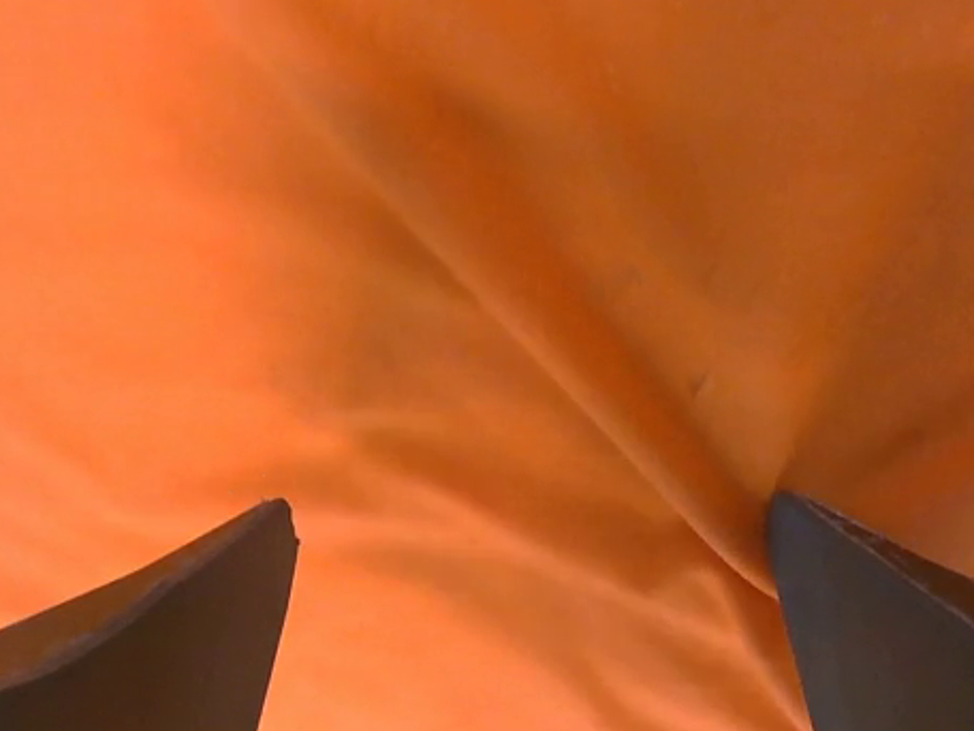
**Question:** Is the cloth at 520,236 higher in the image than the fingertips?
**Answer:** yes

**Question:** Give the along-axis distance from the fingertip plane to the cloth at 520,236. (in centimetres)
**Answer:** 2.7 cm

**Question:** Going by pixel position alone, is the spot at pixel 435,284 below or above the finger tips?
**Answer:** above

